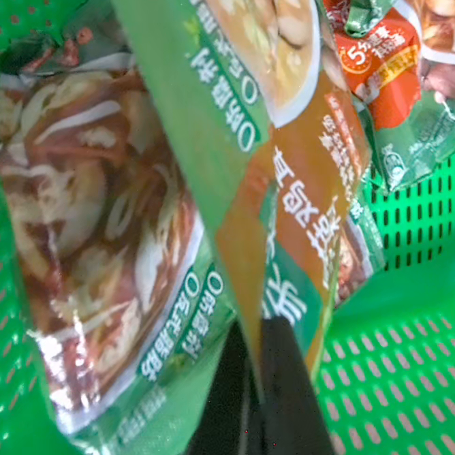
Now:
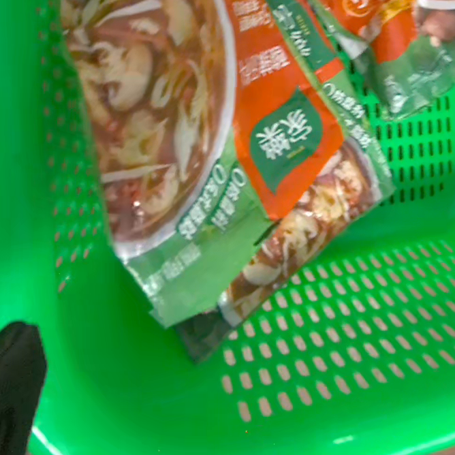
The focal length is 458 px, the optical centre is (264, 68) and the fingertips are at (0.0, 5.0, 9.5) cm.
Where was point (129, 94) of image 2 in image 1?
[77, 231]
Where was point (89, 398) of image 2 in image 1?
out of view
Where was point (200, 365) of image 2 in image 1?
out of view
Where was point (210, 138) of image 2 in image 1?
[182, 246]
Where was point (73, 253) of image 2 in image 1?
[2, 403]
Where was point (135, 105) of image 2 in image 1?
[85, 243]
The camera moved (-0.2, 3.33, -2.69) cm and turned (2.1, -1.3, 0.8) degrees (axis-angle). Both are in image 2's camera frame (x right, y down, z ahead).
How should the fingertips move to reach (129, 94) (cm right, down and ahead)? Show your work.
Match in image 1: (77, 231)
Lens distortion: small
Corrected for the turn = (77, 231) rotated by (-2.1, 1.3, -0.8) degrees = (89, 251)
Parallax in y = 251 - 94 = 157 px
Pixels from centre = 251 - 68 = 183 px
Depth = (focal length · move down - pixels from centre · move ahead) / parallax = (458 · 3.33 - 183 · (-2.69)) / 157 = (1525.14 - (-492.27)) / 157 = 2017.41 / 157 = 12.8 cm
Right of the camera = (x - centre x) · depth / focal length = (129 - 264) · 12.8 / 458 = -3.8 cm
Down from the camera = (y - centre y) · depth / focal length = (94 - 68) · 12.8 / 458 = 0.7 cm
From the fingertips = (right, down, depth) - fingertips = (-3.8, 0.7, 12.8) - (0.0, 5.0, 9.5) = (-3.8, -4.3, 3.3) cm
Would closing now pinch that exact spot? no
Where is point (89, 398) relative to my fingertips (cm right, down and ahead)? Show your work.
Match in image 1: out of view, so can't triangulate
Depth by eye ≈ 13.5 cm
Right of the camera ≈ -5.1 cm
Down from the camera ≈ 9.1 cm
From the fingertips = (right, down, depth) - fingertips = (-5.1, 9.1, 13.5) - (0.0, 5.0, 9.5) = (-5.1, 4.1, 4.0) cm
Would closing now pinch that exact spot? no
